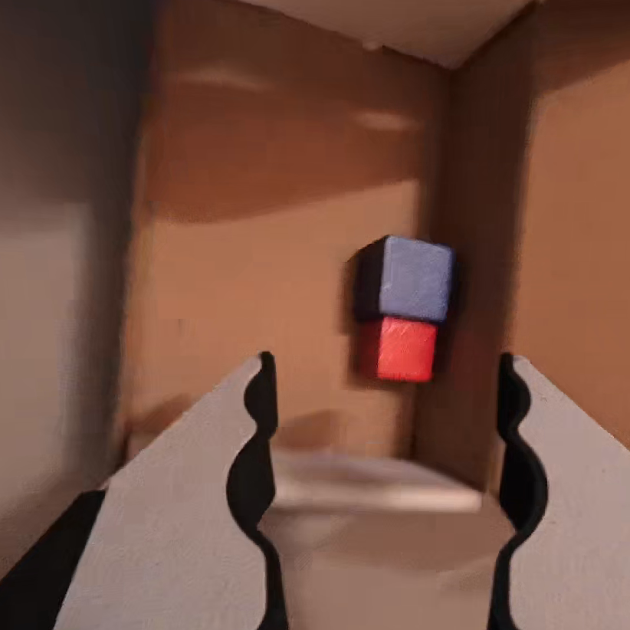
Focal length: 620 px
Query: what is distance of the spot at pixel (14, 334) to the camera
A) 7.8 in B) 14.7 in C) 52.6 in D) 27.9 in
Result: A) 7.8 in
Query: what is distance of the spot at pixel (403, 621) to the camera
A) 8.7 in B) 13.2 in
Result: A) 8.7 in
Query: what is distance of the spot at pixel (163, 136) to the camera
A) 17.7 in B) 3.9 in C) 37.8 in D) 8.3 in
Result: D) 8.3 in
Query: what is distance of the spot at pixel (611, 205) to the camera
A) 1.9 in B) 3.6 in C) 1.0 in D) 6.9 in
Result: D) 6.9 in
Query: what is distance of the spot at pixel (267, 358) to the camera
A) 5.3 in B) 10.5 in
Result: A) 5.3 in
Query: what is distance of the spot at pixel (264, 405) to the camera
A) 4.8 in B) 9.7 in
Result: A) 4.8 in
